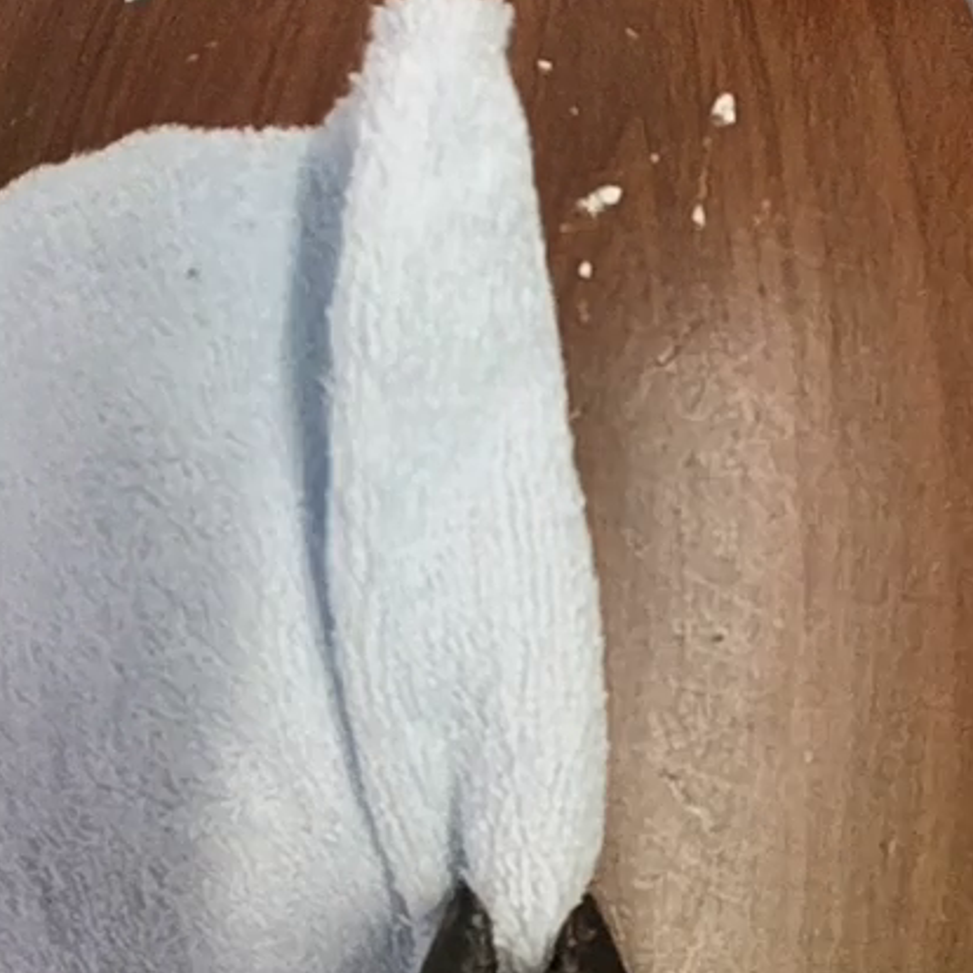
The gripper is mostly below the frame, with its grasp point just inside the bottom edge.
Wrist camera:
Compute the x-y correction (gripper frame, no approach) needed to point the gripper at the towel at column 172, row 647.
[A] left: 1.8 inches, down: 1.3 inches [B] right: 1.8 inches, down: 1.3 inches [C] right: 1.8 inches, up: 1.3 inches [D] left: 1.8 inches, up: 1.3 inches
[D]
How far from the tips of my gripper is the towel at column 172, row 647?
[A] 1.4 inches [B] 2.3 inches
[B]
